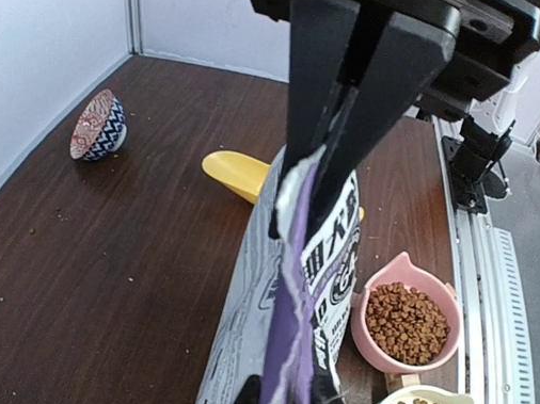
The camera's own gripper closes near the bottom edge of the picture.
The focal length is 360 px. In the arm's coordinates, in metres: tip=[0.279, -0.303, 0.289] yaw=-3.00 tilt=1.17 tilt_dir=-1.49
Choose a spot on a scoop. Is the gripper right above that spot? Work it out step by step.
Scoop: at (241, 173)
Spot straight below the gripper: (290, 390)
Offset right in the picture ≈ -0.034 m
Offset up in the picture ≈ 0.323 m
Picture right, in the arm's axes = (cos(yaw), sin(yaw)) = (cos(-3.00), sin(-3.00)) = (-0.990, -0.141)
Picture up, in the arm's axes = (-sin(yaw), cos(yaw)) = (0.141, -0.990)
Move = offset right × picture right + offset up × picture up = -0.034 × (-0.990, -0.141) + 0.323 × (0.141, -0.990) = (0.079, -0.315) m
Goal = tip + move = (0.279, -0.303) + (0.079, -0.315) = (0.358, -0.618) m
Length of the move = √(0.079² + (-0.315)²) = 0.325 m
Lined up (within 0.02 m)? 0.325 ≥ 0.02, so no
